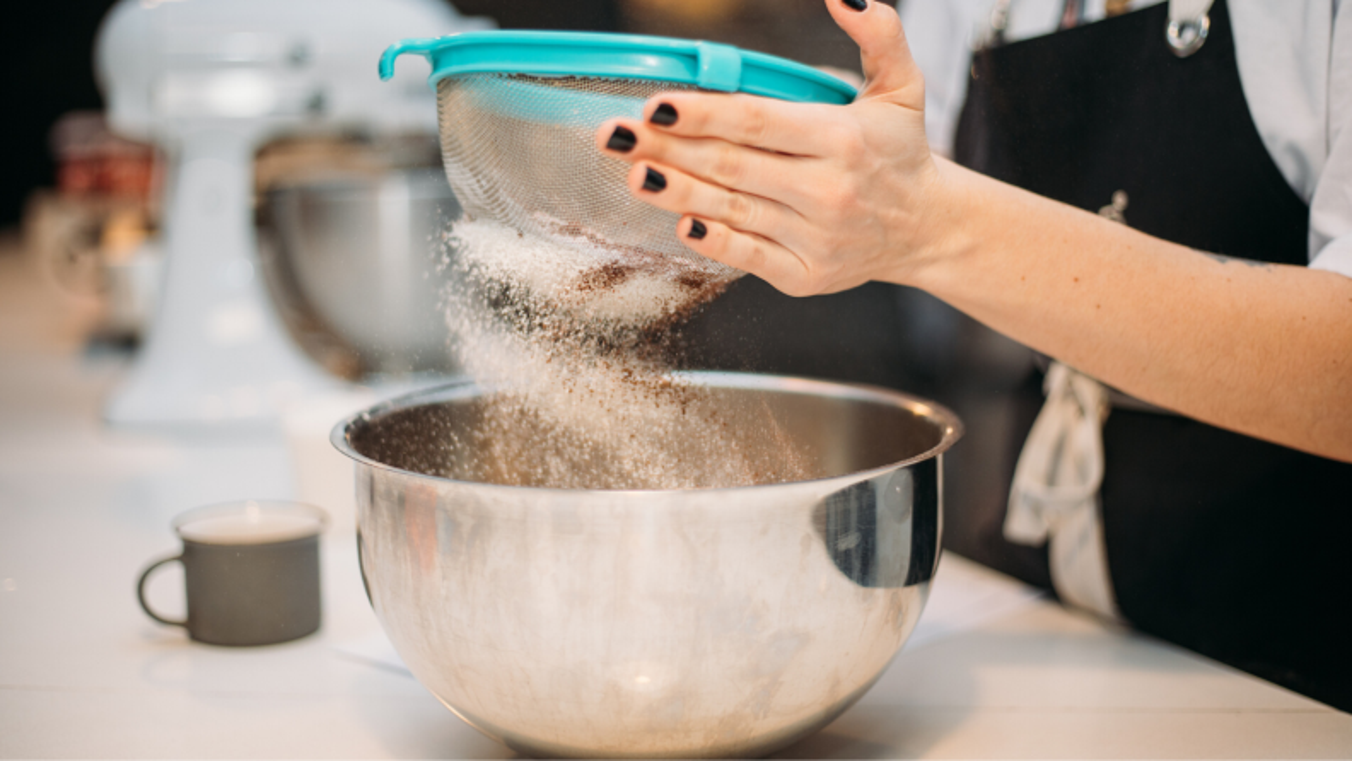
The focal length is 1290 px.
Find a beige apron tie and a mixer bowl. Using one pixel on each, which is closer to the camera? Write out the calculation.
Beige apron tie: at (1066, 488), depth ≈ 68.2 cm
Mixer bowl: at (369, 261), depth ≈ 115.7 cm
Compare the depths: 68.2 < 115.7
Closer to the camera: beige apron tie
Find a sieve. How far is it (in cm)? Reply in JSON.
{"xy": [559, 120], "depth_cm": 52.4}
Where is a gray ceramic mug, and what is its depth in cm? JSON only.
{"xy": [246, 572], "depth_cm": 64.3}
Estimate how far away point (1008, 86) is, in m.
0.68
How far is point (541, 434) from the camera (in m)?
0.64
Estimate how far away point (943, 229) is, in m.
0.54
